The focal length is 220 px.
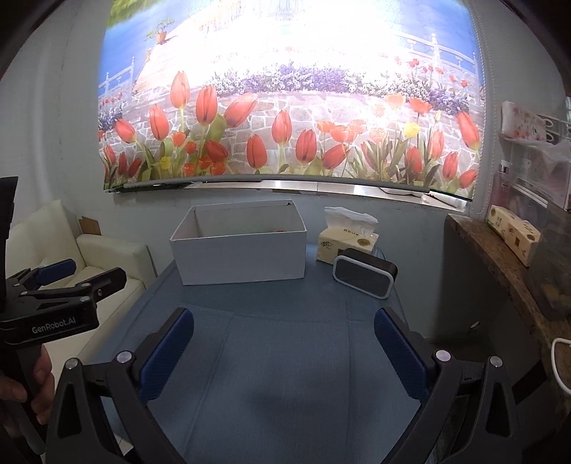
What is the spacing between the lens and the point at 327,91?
1.540ft

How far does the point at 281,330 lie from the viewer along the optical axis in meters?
0.366

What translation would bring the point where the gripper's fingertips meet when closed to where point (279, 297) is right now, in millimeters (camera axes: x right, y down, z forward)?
(-5, 68, 313)

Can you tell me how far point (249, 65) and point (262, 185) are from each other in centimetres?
39.5

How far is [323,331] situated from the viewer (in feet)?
1.190

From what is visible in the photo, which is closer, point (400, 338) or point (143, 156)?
point (400, 338)

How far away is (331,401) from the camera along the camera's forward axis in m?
0.246

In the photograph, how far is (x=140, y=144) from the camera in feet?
2.022

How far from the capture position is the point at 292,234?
1.424 ft

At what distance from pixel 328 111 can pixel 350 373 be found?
595mm

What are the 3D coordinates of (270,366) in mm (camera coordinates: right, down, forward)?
(-17, 184, 301)

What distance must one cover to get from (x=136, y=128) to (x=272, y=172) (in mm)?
542

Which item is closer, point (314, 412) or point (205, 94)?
point (314, 412)

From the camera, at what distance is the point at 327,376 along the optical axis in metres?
0.283

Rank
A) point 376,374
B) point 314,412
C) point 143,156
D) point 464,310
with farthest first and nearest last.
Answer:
1. point 464,310
2. point 143,156
3. point 376,374
4. point 314,412

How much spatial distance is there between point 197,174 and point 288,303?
0.490 m

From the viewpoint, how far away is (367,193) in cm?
64.9

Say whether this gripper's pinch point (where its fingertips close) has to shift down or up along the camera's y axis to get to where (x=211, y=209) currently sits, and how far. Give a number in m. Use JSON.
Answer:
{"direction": "up", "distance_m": 0.141}

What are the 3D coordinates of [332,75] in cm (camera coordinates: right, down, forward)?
(13.5, -45.6, 44.2)

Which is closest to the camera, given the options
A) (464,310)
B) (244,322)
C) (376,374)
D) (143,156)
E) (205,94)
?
(376,374)

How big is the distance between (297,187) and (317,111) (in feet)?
0.818

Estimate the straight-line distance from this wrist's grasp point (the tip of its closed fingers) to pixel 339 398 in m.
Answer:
0.229

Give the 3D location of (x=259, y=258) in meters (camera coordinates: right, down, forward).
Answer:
(-0.047, 0.025, 0.451)

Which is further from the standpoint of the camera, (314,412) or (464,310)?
(464,310)

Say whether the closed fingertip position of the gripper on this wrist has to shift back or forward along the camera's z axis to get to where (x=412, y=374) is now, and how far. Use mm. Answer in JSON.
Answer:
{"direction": "back", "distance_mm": 64}

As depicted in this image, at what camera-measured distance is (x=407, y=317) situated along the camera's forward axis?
2.703 feet

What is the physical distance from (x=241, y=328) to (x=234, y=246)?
6.36 inches
